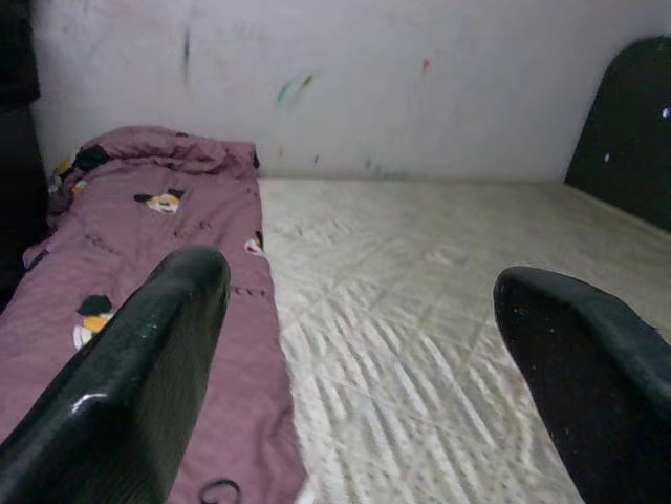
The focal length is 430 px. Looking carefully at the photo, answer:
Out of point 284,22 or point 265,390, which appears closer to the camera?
point 265,390

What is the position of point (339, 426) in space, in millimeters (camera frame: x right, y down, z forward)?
(3, 236, 563)

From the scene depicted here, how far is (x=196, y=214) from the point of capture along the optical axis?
3.270 ft

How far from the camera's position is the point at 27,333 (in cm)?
63.0

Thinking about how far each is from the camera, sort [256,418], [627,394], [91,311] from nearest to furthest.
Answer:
[627,394] < [256,418] < [91,311]

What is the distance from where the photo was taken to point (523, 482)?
1.700 ft

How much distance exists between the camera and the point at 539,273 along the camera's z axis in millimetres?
92

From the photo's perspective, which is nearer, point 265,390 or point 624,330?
point 624,330

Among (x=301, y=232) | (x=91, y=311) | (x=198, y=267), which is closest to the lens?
(x=198, y=267)

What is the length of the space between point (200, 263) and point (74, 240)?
0.899 m

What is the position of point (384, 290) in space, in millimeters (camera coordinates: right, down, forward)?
(96, 83, 860)

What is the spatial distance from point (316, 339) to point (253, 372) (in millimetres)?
140

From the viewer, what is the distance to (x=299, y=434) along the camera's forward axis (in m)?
0.547

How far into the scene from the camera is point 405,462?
526 mm

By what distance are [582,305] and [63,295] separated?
81.2cm

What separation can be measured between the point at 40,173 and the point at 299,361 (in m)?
0.963

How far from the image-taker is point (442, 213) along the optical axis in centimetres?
126.7

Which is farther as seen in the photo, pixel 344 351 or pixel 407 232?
pixel 407 232

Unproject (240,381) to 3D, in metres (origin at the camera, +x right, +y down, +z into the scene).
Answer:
(-0.132, 0.182, 0.581)

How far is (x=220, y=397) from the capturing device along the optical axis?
1.826 ft

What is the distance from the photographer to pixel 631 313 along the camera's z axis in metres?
0.070

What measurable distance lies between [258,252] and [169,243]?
7.32 inches

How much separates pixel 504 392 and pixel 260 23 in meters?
1.106
